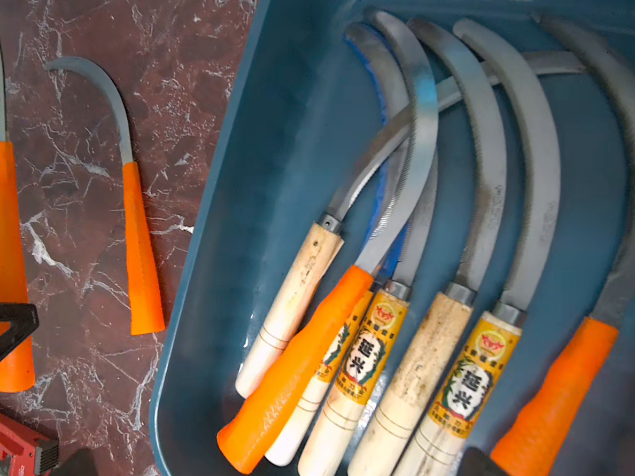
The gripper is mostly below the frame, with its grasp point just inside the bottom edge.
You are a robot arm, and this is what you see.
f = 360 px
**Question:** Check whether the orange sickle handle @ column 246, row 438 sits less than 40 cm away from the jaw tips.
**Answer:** Yes.

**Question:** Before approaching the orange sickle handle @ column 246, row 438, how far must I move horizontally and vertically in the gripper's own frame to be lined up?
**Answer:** Left: 2.0 cm / down: 11.2 cm.

